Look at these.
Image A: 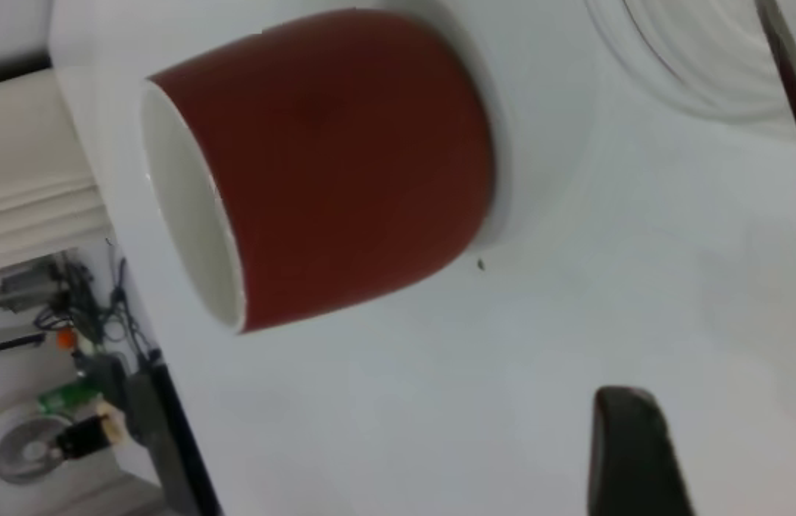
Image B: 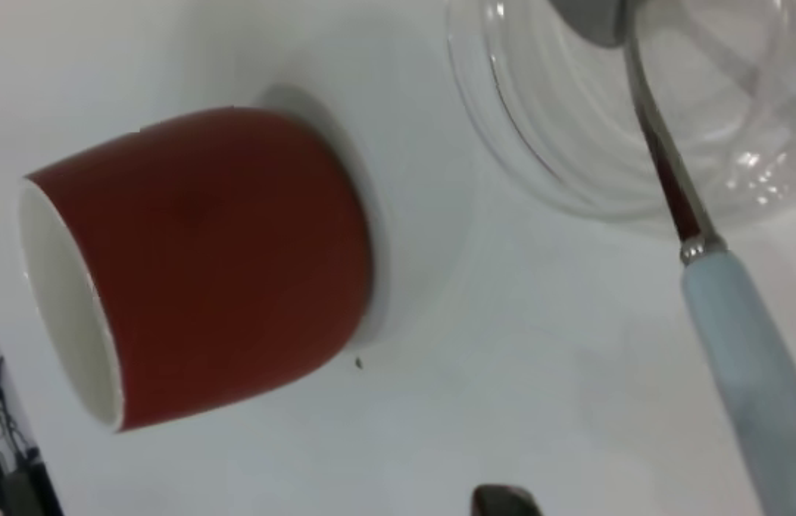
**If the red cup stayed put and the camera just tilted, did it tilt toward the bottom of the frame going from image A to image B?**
no

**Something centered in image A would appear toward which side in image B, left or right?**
left

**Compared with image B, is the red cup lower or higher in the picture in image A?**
higher

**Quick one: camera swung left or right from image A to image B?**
right

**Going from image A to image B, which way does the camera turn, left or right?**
right

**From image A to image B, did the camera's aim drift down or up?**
up

